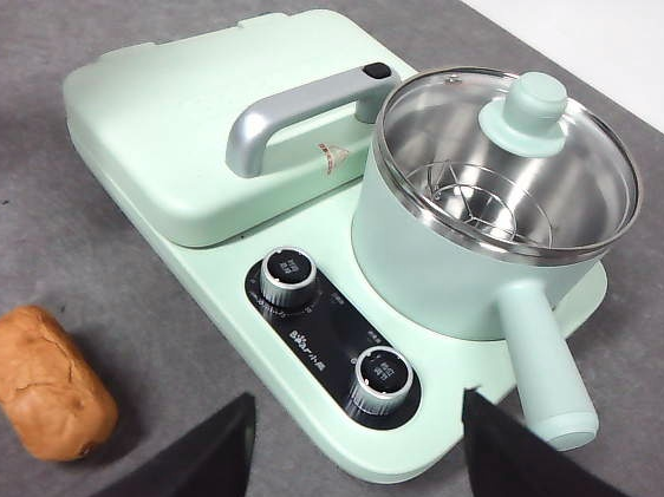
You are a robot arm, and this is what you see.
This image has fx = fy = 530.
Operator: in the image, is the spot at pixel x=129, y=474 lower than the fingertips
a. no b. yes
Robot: b. yes
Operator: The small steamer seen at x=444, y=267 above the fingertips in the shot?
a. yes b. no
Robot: a. yes
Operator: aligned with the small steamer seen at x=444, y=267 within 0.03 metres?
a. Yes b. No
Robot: b. No
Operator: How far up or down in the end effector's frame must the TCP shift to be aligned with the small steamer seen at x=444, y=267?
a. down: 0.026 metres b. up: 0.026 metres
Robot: a. down: 0.026 metres
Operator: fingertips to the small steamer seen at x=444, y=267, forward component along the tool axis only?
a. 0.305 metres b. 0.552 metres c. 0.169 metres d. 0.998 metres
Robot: c. 0.169 metres
